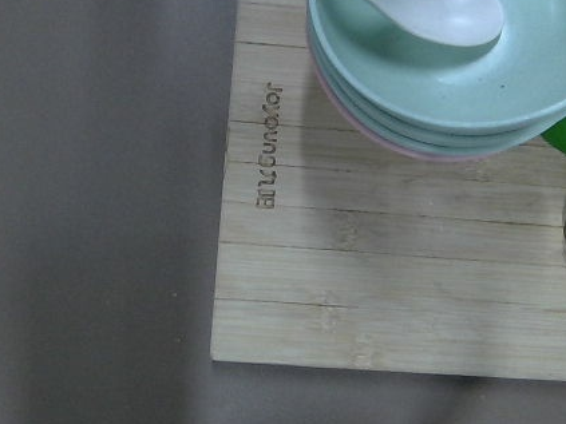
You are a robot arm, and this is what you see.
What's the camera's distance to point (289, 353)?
roughly 34.3 cm
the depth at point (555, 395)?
roughly 35.2 cm
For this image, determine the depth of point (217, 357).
roughly 34.2 cm
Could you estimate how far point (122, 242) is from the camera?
roughly 35.4 cm
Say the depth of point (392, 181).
roughly 34.7 cm
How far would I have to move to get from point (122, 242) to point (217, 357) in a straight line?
roughly 8.4 cm
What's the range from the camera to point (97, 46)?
roughly 35.9 cm
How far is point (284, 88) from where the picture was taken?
roughly 34.7 cm
